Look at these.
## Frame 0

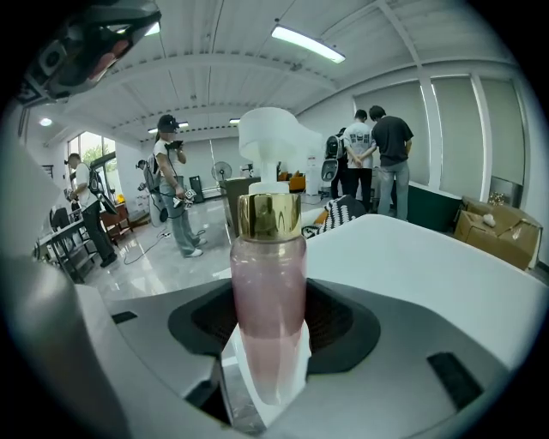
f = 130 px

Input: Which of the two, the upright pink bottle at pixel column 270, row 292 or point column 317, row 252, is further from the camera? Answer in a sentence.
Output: It would be point column 317, row 252.
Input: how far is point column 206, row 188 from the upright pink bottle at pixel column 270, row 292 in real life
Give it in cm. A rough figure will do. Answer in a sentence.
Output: They're about 568 cm apart.
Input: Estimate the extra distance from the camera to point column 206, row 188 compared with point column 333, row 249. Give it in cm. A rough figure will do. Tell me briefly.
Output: Something like 448 cm.
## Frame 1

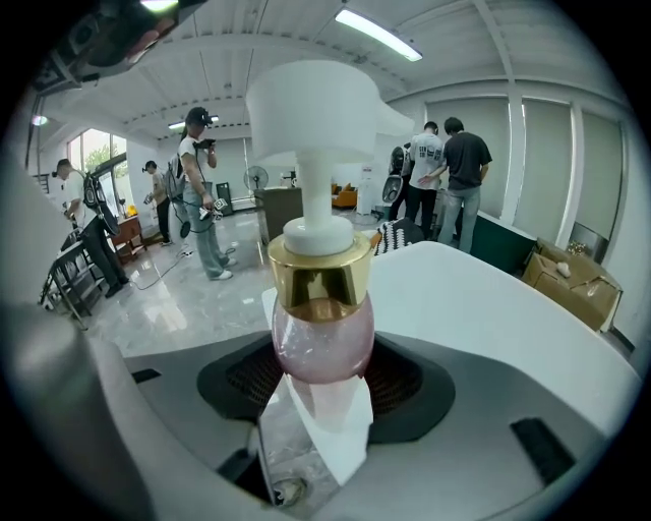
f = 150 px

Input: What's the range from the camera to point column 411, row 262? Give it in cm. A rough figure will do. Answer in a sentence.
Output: Point column 411, row 262 sits about 48 cm away.
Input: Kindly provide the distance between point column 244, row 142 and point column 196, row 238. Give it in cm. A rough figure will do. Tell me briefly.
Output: ~477 cm
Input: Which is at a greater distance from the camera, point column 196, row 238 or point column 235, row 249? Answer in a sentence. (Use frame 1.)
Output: That's point column 235, row 249.
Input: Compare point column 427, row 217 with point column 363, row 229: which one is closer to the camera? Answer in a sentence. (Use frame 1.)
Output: Point column 427, row 217 is nearer.
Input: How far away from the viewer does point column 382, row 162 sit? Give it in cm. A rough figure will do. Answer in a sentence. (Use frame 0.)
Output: Point column 382, row 162 sits about 130 cm away.
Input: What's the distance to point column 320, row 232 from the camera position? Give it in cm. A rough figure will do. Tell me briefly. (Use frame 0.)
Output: Roughly 93 cm.
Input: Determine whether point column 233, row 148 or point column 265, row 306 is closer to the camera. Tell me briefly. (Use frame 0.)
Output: Closer: point column 265, row 306
